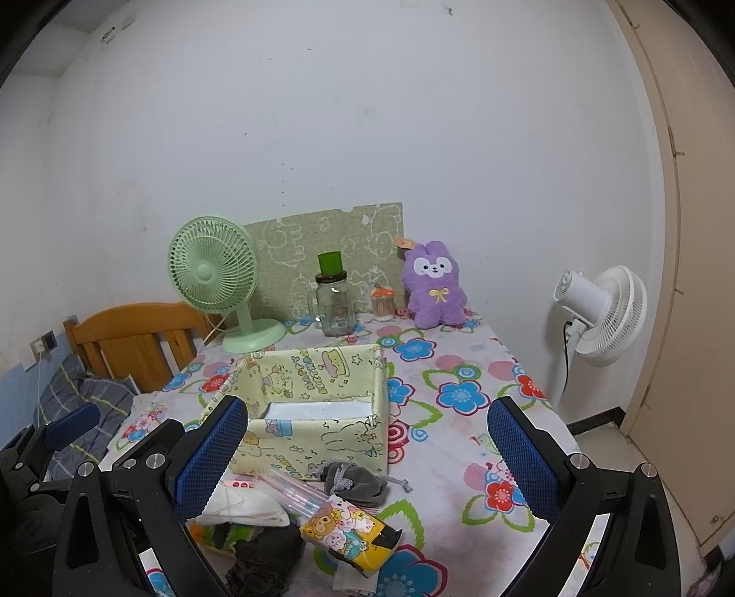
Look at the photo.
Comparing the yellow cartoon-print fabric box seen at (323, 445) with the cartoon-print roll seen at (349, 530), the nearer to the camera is the cartoon-print roll.
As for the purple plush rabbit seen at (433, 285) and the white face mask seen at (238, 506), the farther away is the purple plush rabbit.
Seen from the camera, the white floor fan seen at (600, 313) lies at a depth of 56.7 centimeters.
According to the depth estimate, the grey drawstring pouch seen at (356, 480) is 22.2 centimeters from the camera.
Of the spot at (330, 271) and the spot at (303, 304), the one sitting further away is the spot at (303, 304).
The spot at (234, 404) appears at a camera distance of 9.5 centimeters.
